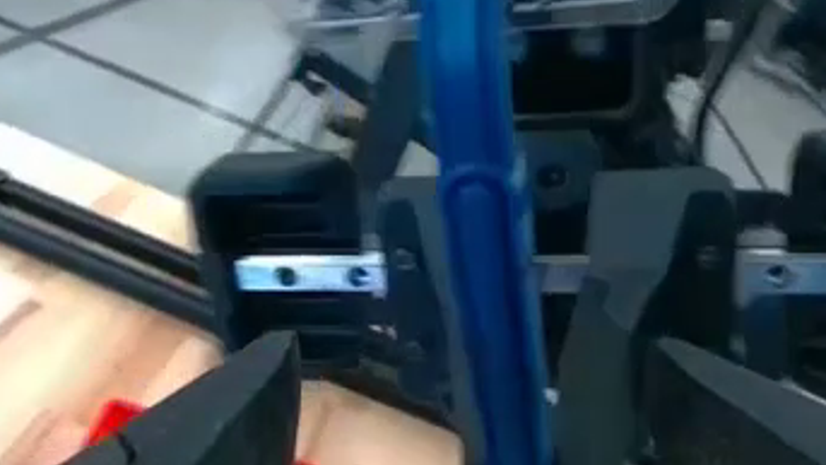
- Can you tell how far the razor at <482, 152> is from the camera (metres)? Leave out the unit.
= 0.10
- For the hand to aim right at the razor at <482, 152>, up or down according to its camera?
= up
